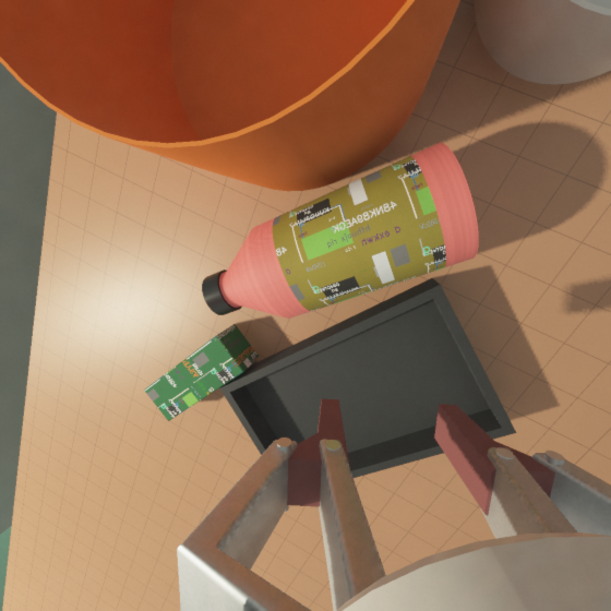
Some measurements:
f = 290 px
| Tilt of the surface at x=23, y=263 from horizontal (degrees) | 90 |
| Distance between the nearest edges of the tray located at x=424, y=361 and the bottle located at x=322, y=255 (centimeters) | 1.0 |
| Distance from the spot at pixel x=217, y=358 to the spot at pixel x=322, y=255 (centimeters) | 12.4 |
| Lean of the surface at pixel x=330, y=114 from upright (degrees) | 0 |
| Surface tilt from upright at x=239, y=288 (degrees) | 59 |
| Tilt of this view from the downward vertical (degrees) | 20 |
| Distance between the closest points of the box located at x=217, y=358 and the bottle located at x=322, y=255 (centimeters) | 2.0 |
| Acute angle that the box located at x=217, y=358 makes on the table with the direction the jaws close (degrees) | 39 |
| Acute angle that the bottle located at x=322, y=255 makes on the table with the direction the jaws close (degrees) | 24 |
